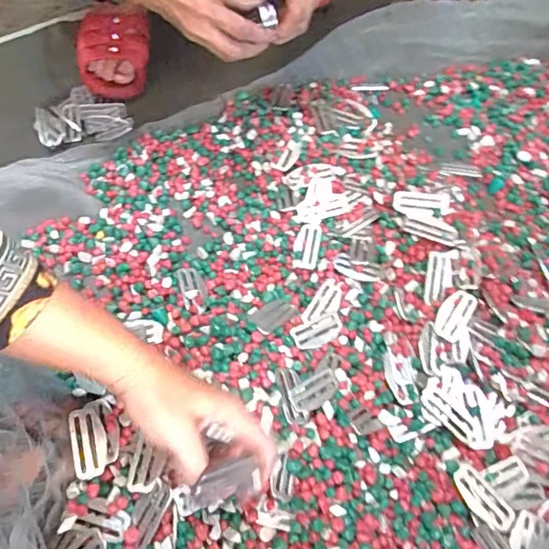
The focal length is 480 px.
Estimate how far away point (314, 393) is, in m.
0.470
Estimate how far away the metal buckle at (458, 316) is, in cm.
51.5
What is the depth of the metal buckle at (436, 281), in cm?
52.9
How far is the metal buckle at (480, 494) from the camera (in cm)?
44.5
